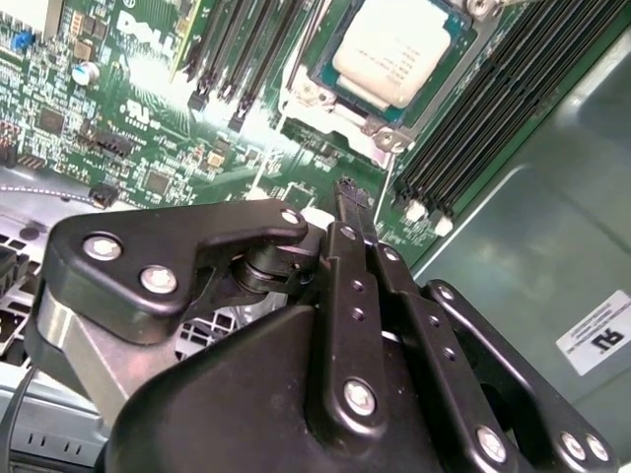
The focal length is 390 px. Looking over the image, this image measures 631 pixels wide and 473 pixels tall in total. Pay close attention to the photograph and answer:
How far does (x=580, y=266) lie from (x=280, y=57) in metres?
0.157

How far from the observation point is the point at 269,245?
0.353 ft

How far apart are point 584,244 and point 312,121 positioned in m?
0.129

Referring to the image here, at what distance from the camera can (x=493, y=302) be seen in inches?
7.33

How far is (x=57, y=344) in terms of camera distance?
7.4 centimetres

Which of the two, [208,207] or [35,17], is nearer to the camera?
[208,207]

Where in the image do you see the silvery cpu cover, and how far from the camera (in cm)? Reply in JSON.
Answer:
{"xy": [298, 91], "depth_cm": 18.6}

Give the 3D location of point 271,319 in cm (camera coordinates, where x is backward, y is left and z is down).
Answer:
(-8.3, 0.9, 1.8)

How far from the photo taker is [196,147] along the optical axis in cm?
20.8

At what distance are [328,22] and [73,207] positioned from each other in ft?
0.619

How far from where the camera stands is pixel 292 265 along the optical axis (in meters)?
0.115

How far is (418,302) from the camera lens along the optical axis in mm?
103

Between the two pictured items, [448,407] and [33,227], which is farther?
[33,227]

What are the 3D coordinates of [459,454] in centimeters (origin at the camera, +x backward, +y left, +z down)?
(-6.4, -2.4, 3.7)

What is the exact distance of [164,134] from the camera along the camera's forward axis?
0.204m

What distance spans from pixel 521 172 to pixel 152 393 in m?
0.207

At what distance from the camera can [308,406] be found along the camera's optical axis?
65mm
